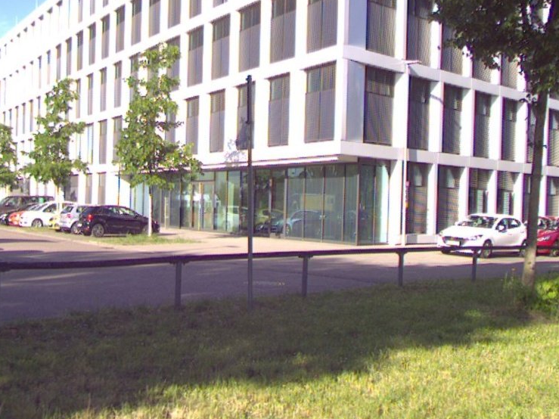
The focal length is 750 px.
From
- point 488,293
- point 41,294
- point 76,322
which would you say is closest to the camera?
point 76,322

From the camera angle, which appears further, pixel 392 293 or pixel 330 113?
pixel 330 113

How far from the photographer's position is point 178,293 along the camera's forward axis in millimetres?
11433

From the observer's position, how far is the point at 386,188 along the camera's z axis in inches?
1233

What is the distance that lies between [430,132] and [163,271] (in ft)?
66.6

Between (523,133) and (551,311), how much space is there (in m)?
30.6

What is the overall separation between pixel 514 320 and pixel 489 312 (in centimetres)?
31

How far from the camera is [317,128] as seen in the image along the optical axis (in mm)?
29748

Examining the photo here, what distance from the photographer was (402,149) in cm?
3101

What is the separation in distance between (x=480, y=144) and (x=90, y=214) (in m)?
18.2

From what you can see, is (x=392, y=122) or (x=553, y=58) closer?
(x=553, y=58)

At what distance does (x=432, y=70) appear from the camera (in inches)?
1281

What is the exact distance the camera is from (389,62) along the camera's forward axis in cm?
3018

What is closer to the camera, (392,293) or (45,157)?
(392,293)

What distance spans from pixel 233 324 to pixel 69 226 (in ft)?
98.0

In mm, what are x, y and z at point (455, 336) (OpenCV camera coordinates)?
(1779, 1267, 8120)

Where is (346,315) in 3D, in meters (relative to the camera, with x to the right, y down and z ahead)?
(0.77, 1.20, 9.10)

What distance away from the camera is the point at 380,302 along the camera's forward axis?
10365 mm

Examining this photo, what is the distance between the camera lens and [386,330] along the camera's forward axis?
818 centimetres

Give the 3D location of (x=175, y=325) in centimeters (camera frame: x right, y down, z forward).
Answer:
(-110, 118, 788)

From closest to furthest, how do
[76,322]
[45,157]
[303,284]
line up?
[76,322] < [303,284] < [45,157]

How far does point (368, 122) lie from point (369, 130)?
277 mm

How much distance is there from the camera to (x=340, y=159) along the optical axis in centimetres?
3061
